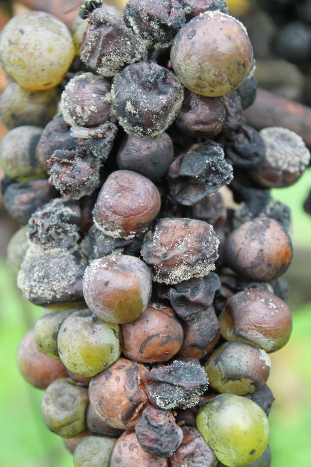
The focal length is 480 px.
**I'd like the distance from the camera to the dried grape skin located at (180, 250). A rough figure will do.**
around 0.10 m

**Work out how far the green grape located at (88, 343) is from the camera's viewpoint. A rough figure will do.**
around 0.09 m

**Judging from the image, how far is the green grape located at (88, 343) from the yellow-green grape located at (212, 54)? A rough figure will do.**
around 0.06 m

